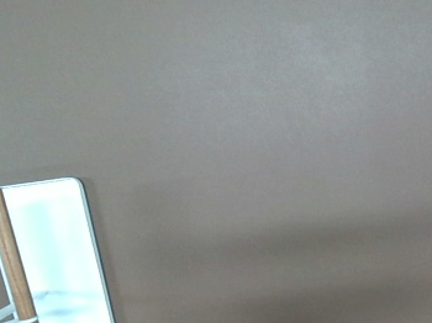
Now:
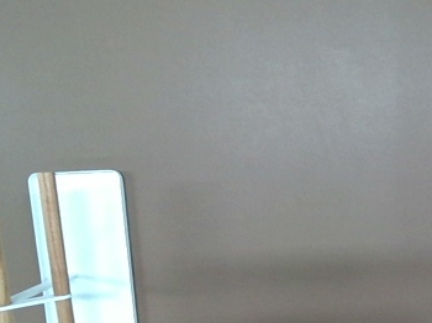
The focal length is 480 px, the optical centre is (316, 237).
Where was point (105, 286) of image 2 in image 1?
[78, 300]
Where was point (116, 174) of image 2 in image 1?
[75, 181]
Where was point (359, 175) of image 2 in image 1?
[334, 158]
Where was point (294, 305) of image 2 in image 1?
[279, 300]
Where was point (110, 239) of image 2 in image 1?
[77, 251]
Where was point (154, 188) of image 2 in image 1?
[118, 191]
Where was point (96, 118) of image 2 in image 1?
[46, 123]
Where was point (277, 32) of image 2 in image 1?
[230, 11]
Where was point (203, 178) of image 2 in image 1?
[168, 176]
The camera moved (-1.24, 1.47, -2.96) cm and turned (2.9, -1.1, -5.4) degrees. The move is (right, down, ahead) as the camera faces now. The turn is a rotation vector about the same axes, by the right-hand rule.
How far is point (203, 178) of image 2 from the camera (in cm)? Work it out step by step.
Same point in image 1: (168, 176)
Lens distortion: small
Without the rotation = (168, 176) rotated by (-2.9, 1.1, 5.4) degrees = (184, 188)
Disparity in x = 184 - 203 = -19 px
Pixels from centre = 184 - 316 = -132 px
Depth = (focal length * move right - pixels from centre * move ahead) / disparity = (480 * (-1.24) - (-132) * (-2.96)) / (-19) = (-595.2 - 390.72) / (-19) = -985.92 / (-19) = 51.9 cm
